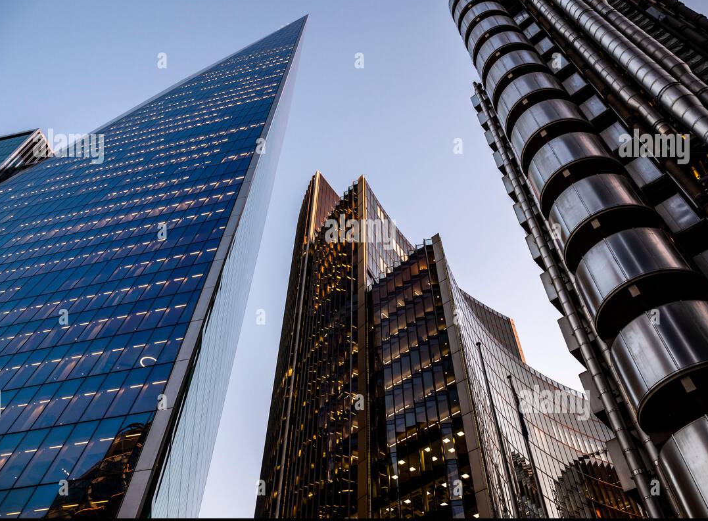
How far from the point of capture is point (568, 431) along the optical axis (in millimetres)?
78048

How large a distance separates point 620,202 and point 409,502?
42773mm

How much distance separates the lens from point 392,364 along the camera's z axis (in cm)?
6575

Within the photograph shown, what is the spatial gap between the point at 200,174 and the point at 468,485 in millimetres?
56468

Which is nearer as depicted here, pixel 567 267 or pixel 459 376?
pixel 567 267

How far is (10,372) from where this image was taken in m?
44.3

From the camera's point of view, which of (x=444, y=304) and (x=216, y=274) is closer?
(x=216, y=274)

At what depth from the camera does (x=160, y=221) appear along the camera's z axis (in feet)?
209

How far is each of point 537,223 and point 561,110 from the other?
5.92 meters

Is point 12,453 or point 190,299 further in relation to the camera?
point 190,299

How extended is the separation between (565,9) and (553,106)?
18.8ft

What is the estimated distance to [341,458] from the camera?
63.8 m

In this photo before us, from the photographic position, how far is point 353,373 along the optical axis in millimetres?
72561

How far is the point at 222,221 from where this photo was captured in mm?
59992

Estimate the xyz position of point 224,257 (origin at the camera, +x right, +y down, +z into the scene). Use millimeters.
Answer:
(-14372, -284, 53728)

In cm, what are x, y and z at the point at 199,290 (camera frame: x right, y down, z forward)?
(-1547, 304, 4848)

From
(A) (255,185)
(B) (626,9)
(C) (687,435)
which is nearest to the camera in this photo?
(C) (687,435)

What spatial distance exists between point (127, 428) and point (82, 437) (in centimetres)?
338

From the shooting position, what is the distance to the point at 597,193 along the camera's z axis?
59.7ft

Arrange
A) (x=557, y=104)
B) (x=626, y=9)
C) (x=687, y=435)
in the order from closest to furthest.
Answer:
(x=687, y=435) → (x=557, y=104) → (x=626, y=9)

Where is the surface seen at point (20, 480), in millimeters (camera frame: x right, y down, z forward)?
(-22710, 15018, 33085)

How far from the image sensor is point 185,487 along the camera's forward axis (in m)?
46.5

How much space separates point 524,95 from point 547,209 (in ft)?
24.3
